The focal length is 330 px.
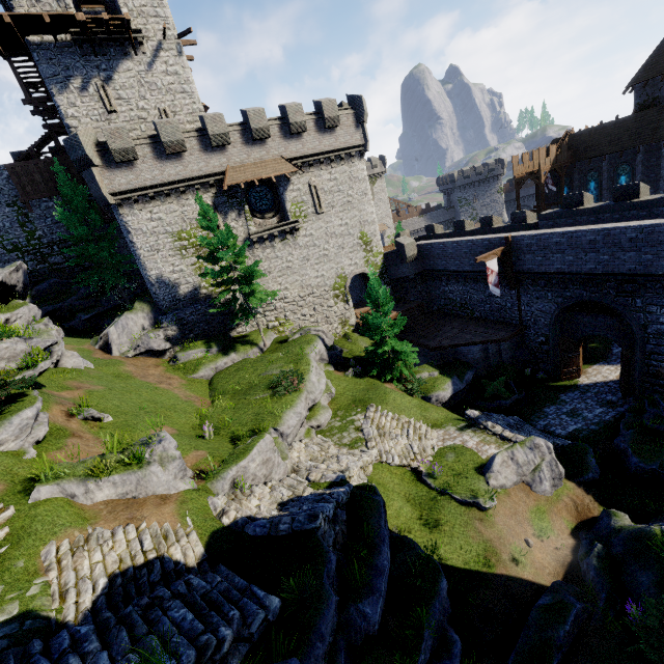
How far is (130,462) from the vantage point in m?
9.71

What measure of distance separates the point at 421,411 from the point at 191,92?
29897mm

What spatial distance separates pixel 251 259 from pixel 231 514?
19.8 metres

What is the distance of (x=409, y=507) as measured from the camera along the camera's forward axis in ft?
46.0

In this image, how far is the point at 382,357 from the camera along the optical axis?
78.4ft

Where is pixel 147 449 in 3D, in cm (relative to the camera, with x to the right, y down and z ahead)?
(-575, 368, 1037)

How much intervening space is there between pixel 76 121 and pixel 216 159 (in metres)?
10.7

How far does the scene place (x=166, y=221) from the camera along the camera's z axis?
74.4 ft

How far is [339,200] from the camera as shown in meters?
28.3

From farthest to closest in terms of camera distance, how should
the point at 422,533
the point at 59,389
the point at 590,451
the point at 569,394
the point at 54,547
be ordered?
the point at 569,394, the point at 590,451, the point at 59,389, the point at 422,533, the point at 54,547

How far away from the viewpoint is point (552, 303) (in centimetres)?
2314

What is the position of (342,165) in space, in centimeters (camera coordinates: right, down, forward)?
(91, -1397, 2786)

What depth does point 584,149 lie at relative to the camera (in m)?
38.7

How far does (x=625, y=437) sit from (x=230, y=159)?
29192mm

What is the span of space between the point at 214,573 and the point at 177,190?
74.5ft

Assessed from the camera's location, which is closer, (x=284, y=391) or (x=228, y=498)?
(x=228, y=498)

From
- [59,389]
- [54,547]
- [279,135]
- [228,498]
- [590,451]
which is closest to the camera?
[54,547]

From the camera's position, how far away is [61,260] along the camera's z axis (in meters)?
30.8

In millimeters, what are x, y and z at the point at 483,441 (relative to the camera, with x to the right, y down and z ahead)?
(7926, 5708, 17312)

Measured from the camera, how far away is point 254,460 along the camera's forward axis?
12.2 meters

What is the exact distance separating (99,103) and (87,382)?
21282 millimetres

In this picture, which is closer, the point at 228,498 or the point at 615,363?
the point at 228,498

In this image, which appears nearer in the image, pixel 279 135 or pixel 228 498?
pixel 228 498
